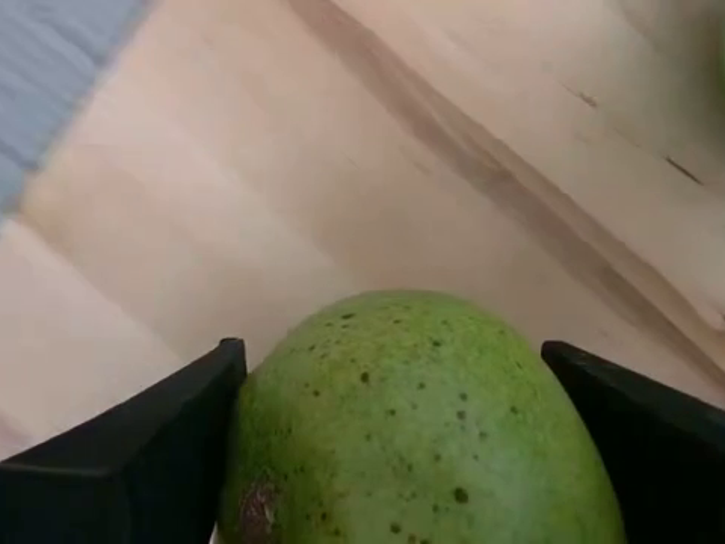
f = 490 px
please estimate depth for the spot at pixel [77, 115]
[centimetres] Approx. 12.2cm.
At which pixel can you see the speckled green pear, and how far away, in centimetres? [420, 416], 6.6cm
